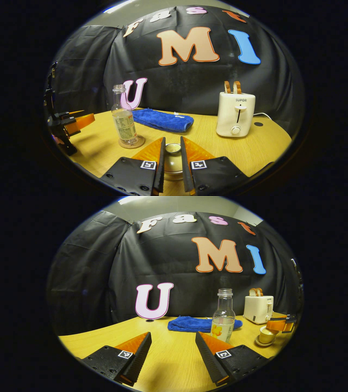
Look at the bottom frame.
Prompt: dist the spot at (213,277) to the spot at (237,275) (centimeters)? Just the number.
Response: 20.6

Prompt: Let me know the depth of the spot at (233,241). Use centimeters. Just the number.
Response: 45.9

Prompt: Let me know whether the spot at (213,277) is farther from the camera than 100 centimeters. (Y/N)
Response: N

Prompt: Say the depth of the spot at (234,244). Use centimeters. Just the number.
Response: 46.2

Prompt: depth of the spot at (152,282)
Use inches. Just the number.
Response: 27.3

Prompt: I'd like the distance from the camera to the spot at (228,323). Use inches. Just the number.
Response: 7.0

